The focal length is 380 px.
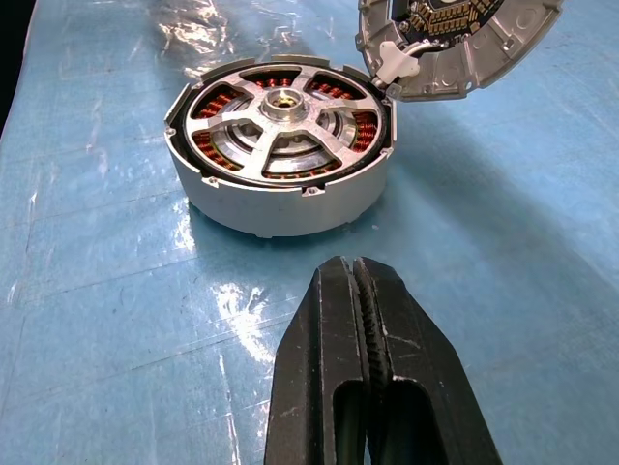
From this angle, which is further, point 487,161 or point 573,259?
point 487,161

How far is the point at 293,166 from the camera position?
145mm

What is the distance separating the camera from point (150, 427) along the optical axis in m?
0.117

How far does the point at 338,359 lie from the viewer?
6.2 centimetres

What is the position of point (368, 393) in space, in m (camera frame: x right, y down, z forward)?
(0.010, 0.026, 0.061)

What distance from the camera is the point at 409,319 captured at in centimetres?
7.1

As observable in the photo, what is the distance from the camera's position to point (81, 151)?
19.8cm

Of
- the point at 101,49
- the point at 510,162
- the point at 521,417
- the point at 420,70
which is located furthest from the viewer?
the point at 101,49

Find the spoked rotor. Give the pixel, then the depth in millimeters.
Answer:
(281, 120), 153 millimeters

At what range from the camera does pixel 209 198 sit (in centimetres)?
14.4

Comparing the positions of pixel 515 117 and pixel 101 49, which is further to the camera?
pixel 101 49

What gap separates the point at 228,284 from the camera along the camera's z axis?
0.150 meters

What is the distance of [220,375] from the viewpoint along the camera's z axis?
5.02 inches

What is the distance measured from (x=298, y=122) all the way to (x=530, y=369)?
0.404 feet

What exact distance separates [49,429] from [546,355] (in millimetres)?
166

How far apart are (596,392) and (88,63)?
12.65 inches

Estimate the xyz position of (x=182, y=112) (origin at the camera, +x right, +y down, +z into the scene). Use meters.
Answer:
(-0.052, -0.051, 0.161)

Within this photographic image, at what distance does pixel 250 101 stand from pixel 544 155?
156mm
